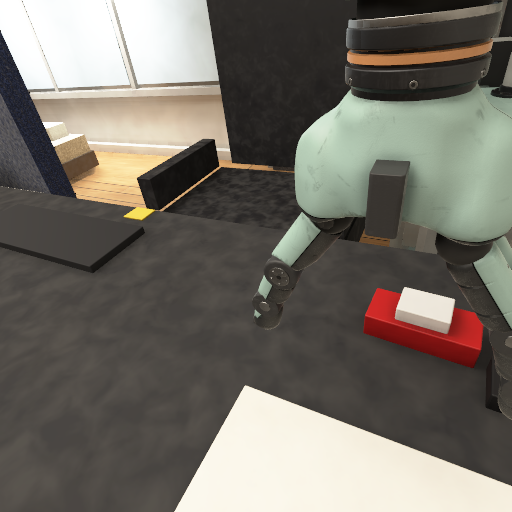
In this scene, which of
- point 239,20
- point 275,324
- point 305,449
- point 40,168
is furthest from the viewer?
point 40,168

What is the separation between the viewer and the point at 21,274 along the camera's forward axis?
67.9 cm

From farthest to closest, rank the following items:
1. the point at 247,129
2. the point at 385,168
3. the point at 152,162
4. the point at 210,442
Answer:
1. the point at 152,162
2. the point at 247,129
3. the point at 210,442
4. the point at 385,168

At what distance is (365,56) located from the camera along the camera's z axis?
14.2 centimetres

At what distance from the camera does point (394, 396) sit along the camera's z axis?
15.25 inches

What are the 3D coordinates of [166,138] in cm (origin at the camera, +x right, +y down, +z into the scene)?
(-93.7, -123.0, 359.3)

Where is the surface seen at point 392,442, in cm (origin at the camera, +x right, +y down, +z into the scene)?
(13.5, 18.5, 34.1)

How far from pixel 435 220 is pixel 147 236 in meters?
0.665

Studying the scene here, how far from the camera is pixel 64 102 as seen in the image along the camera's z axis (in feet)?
12.977

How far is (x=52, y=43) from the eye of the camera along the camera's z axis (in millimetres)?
3395

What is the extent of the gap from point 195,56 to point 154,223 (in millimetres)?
2574

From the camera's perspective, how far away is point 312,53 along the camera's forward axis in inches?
44.79

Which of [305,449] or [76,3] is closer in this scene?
[305,449]

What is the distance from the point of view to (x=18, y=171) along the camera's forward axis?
67.46 inches

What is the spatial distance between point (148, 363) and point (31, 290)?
1.068ft

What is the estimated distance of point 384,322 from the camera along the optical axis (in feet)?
1.422

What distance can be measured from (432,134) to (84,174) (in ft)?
12.596

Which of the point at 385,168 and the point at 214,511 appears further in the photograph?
the point at 214,511

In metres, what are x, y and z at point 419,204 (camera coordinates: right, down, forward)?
(0.075, -0.023, 0.157)

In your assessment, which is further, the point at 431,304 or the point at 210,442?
the point at 431,304

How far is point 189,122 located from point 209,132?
0.232 meters

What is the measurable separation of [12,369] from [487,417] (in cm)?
59.7

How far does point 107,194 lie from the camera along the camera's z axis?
295.9cm
